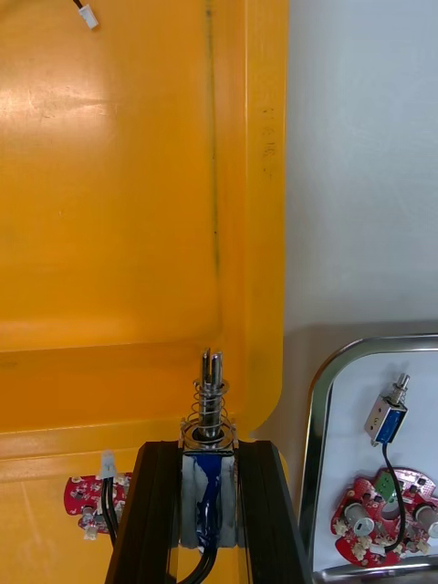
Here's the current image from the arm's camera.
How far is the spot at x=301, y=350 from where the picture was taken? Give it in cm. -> Somewhere near 23.7 centimetres.
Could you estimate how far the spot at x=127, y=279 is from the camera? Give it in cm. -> 20.8 centimetres or so.
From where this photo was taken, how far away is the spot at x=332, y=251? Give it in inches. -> Roughly 8.5 inches from the viewpoint.
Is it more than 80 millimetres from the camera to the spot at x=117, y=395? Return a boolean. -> True
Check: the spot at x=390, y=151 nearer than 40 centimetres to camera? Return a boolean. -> True
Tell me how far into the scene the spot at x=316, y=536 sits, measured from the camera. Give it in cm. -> Its depth is about 29.0 centimetres.
